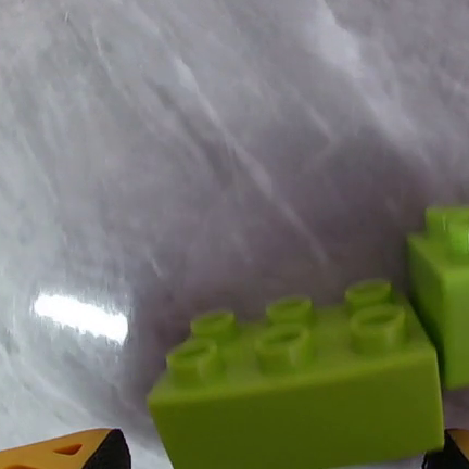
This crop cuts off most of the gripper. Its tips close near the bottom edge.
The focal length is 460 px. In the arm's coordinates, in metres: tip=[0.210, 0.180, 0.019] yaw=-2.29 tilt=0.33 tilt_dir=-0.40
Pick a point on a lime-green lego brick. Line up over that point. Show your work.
Lime-green lego brick: pixel (305, 389)
Where the gripper would land: (287, 424)
Offset right in the image ≈ 0.005 m
Offset up in the image ≈ 0.029 m
Image right, in the arm's axes = (cos(yaw), sin(yaw)) = (cos(-2.29), sin(-2.29)) = (-0.659, -0.752)
Image up, in the arm's axes = (-sin(yaw), cos(yaw)) = (0.752, -0.659)
Move = offset right × image right + offset up × image up = 0.005 × (-0.659, -0.752) + 0.029 × (0.752, -0.659) = (0.019, -0.023) m
Target = tip + move = (0.210, 0.180) + (0.019, -0.023) = (0.229, 0.157) m
Distance to move = √(0.019² + (-0.023)²) = 0.030 m
Lined up before moving (within 0.02 m)? 0.030 ≥ 0.02, so no
